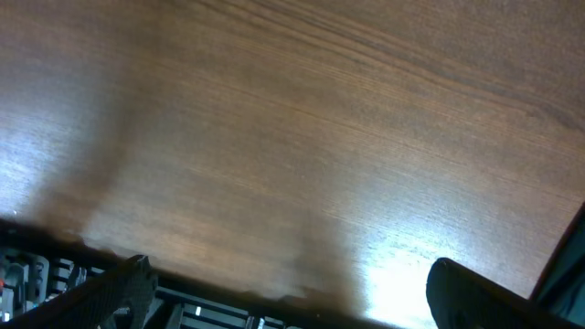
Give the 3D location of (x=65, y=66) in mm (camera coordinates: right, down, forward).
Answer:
(-253, -110, 331)

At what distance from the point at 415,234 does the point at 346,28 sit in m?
0.250

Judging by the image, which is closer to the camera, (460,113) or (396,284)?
(460,113)

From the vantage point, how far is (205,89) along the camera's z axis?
1.083ft

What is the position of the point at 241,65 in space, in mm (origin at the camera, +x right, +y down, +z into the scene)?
(-52, -108, 323)

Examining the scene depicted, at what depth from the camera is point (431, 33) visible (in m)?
0.308

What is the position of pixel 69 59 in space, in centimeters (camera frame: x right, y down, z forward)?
(-24.7, -11.7, 32.9)

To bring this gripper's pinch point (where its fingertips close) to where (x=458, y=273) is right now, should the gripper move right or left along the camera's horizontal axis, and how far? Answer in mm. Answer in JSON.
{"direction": "right", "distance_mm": 46}

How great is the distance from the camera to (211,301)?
1.217 ft

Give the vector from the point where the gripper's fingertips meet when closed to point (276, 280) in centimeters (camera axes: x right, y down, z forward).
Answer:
(-1.7, 11.4, 28.4)

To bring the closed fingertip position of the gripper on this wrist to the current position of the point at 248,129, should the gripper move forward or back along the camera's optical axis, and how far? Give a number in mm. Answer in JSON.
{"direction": "forward", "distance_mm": 243}

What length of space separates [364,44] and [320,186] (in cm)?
16.4

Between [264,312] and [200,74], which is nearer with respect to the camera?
[200,74]

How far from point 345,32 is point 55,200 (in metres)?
0.402

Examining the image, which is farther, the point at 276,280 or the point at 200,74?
the point at 276,280

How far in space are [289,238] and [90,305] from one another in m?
0.309

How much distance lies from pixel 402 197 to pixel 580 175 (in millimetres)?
200

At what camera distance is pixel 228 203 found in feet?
1.177

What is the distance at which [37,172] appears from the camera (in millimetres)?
360

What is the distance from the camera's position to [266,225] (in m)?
0.363

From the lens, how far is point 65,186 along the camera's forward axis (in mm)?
363

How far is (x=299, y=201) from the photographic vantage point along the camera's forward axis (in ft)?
1.164

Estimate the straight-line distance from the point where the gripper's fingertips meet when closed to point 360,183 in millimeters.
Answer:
265

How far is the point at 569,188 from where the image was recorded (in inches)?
13.30

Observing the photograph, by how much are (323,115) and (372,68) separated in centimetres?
7.3
